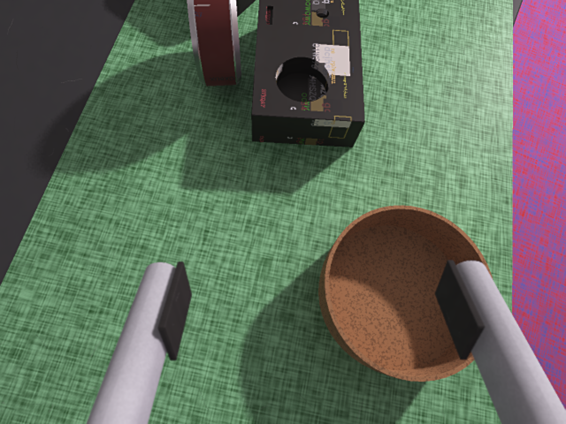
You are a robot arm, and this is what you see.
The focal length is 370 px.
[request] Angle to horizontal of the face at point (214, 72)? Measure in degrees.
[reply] approx. 90°
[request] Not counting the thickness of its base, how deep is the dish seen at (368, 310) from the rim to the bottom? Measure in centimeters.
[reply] approx. 3.6 centimeters
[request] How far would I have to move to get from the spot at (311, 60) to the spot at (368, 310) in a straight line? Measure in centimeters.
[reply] approx. 20.6 centimeters
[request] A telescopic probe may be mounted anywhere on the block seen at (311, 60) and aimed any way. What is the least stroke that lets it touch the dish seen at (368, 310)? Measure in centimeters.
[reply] approx. 7.1 centimeters
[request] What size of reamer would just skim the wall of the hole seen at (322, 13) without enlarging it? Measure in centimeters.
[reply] approx. 1.1 centimeters
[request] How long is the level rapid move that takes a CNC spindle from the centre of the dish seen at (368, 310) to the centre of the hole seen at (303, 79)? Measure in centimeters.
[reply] approx. 18.0 centimeters
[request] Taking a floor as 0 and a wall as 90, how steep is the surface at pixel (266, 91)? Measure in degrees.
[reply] approx. 0°
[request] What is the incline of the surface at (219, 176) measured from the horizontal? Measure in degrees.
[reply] approx. 0°
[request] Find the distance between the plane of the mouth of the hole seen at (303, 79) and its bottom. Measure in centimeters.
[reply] approx. 2.0 centimeters
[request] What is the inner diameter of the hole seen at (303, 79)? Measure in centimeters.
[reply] approx. 4.4 centimeters
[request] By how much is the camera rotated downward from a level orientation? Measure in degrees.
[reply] approx. 70°
